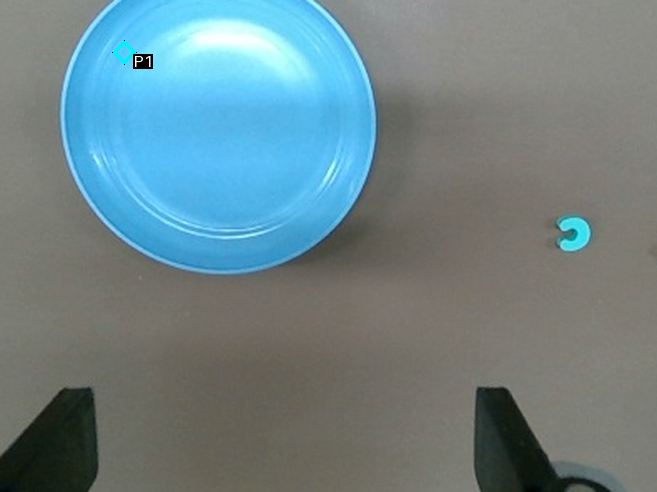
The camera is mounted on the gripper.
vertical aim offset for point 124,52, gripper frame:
4.3 inches up.
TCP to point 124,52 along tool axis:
10.2 inches.
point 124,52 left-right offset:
4.8 inches left.
